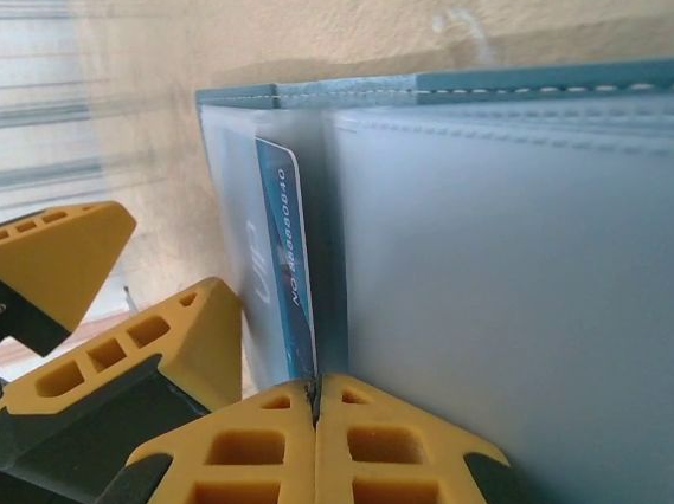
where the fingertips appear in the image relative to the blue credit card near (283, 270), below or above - Below.
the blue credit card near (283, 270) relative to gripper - Left 0.8 cm / up 1.5 cm / forward 2.5 cm.
